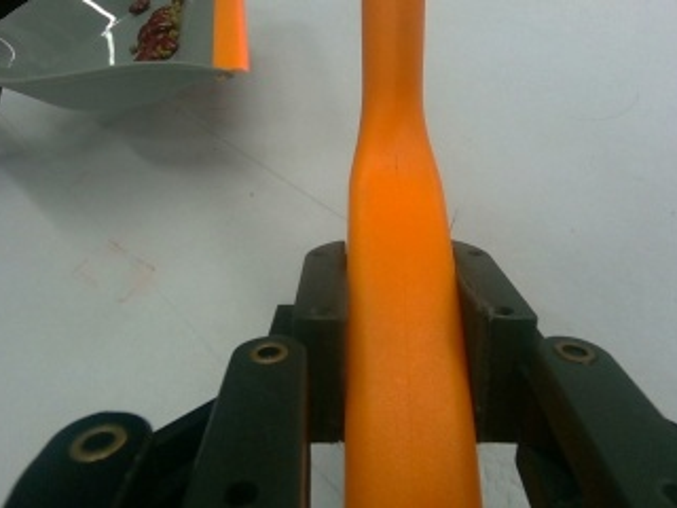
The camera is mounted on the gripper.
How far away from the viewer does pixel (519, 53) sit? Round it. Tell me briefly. Around 30 centimetres.
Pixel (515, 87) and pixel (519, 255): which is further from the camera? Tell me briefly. Probably pixel (515, 87).
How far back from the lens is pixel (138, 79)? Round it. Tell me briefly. About 23 centimetres.
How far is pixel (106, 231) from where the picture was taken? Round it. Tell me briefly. It's roughly 26 centimetres from the lens.
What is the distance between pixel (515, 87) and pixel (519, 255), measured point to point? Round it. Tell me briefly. Somewhere around 13 centimetres.
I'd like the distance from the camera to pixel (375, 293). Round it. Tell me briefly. Pixel (375, 293) sits about 9 centimetres away.
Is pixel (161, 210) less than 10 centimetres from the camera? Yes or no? no
